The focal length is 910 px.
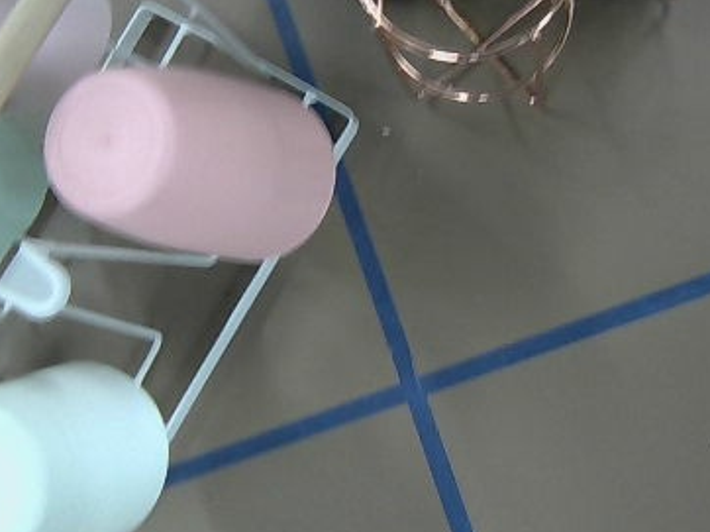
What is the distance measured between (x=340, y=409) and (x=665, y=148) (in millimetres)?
201

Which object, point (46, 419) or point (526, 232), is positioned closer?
point (46, 419)

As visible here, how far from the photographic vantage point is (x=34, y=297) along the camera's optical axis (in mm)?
311

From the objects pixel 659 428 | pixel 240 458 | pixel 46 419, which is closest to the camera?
pixel 46 419

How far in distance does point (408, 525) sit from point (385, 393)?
61mm

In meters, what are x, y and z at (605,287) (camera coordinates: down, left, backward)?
(0.011, -0.119, -0.427)

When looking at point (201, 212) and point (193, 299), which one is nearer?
point (201, 212)

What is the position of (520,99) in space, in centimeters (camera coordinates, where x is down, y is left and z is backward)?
(-8.2, -8.2, -44.2)

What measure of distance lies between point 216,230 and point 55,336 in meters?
0.17

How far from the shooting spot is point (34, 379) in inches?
13.63

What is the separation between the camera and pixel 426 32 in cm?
45.3

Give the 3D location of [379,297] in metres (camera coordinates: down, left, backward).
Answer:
(0.015, -0.012, -0.448)

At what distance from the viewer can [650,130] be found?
428 millimetres

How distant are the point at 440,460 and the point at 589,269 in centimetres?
11.4

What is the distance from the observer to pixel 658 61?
43.0cm

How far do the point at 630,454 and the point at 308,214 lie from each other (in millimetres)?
186

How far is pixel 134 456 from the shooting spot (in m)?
0.36

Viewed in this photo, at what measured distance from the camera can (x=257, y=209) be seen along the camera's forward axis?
0.35 metres

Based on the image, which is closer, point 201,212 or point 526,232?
point 201,212

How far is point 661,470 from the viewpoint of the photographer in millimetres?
416

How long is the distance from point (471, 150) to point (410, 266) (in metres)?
0.06

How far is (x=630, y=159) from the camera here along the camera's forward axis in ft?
1.41

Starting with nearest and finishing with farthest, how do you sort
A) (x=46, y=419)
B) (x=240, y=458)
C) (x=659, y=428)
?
(x=46, y=419) → (x=659, y=428) → (x=240, y=458)
